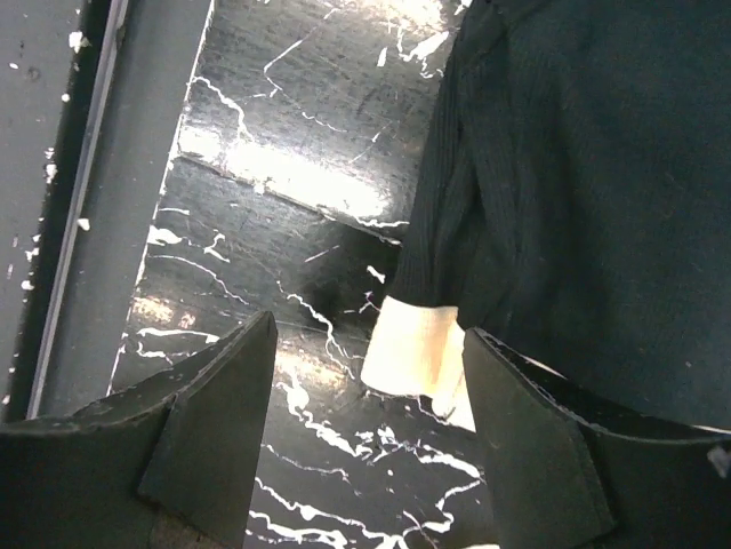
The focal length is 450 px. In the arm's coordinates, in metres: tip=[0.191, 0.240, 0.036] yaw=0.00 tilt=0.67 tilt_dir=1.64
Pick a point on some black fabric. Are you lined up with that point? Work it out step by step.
Black fabric: at (597, 80)
Going straight down, the gripper lands at: (369, 313)
Error right in the picture ~ 0.074 m
Error up in the picture ~ 0.082 m
Picture right, in the arm's axes = (cos(yaw), sin(yaw)) = (cos(0.00), sin(0.00)) = (1.000, 0.000)
Picture up, in the arm's axes = (-sin(yaw), cos(yaw)) = (0.000, 1.000)
Move = error right * picture right + error up * picture up = 0.074 * (1.000, 0.000) + 0.082 * (0.000, 1.000) = (0.074, 0.082) m
New position = tip + move = (0.191, 0.240) + (0.074, 0.082) = (0.265, 0.322) m
Length of the move = sqrt(0.074**2 + 0.082**2) = 0.110 m
Lined up (within 0.02 m)? 0.110 >= 0.02, so no
